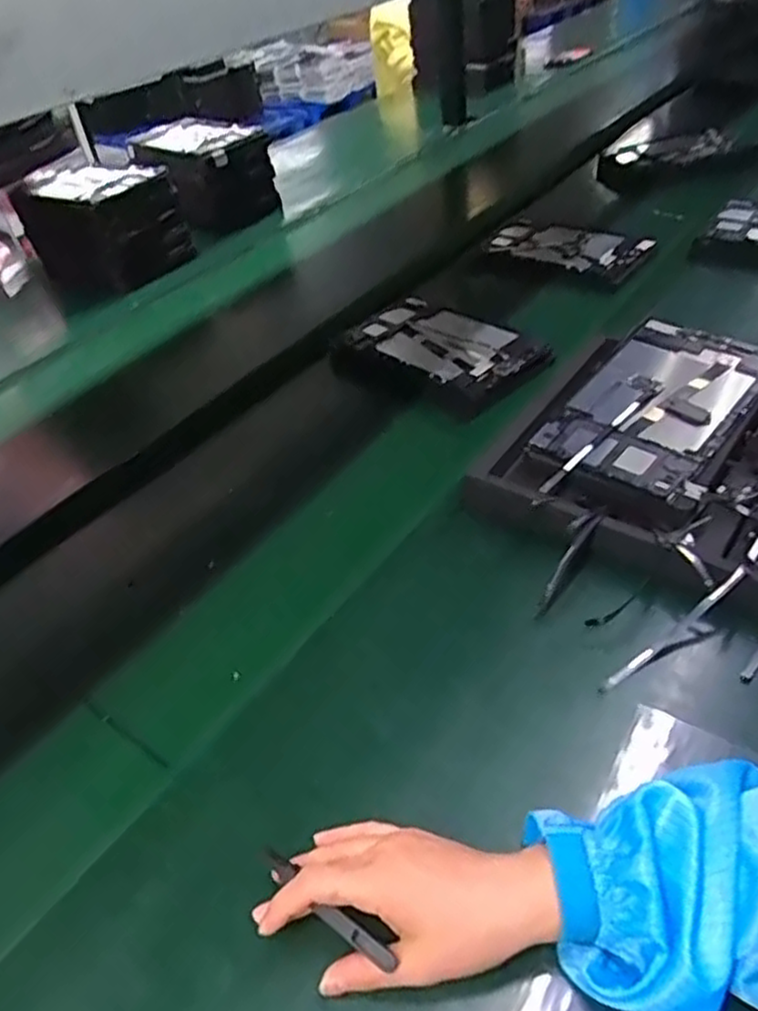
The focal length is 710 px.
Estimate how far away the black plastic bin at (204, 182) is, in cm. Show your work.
Endpoints: (133, 160), (271, 160)
True size ≈ 27.0 cm
Size in the image = 271 - 133 = 138 px
Distance from the camera = focal length × true size / size in the image = 710 × 27.0 / 138 = 138.9 cm
